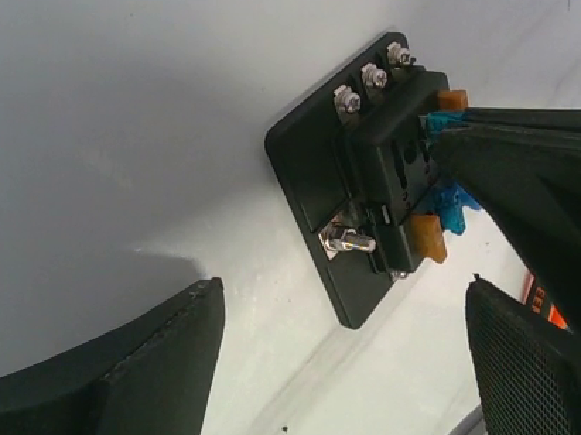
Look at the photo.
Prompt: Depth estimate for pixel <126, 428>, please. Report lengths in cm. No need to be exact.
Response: 9 cm

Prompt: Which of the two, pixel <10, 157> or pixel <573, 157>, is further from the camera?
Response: Pixel <573, 157>

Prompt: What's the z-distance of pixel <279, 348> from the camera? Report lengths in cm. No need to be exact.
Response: 18 cm

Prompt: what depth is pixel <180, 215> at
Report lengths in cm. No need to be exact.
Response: 14 cm

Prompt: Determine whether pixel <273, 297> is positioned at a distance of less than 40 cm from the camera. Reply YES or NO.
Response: YES

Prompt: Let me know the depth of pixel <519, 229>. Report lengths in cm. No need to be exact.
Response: 16 cm

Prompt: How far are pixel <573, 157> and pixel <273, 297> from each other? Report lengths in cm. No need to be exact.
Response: 10 cm

